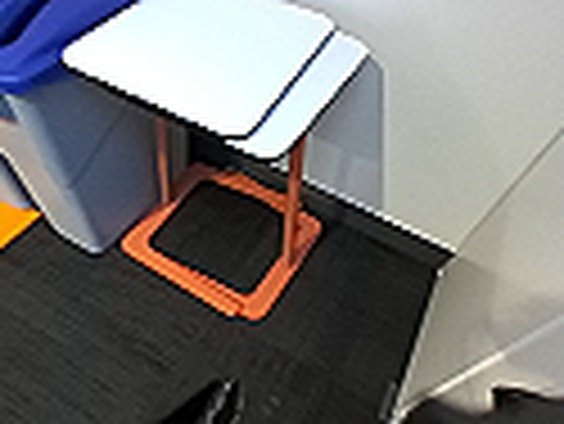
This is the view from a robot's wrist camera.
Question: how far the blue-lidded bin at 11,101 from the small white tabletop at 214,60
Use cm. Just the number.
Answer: 35.8

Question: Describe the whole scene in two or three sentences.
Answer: Two white-topped side tables with orange frames stand close together on a dark carpet, against a pale wall. To their left is a grey bin with blue on top. A pale, flat-sided surface fills the lower right, and a small dark shape shows at the bottom edge.

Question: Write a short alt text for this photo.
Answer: White-topped side tables beside a grey bin

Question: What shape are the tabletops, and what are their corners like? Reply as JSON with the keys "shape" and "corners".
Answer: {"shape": "rectangular", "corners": "rounded"}

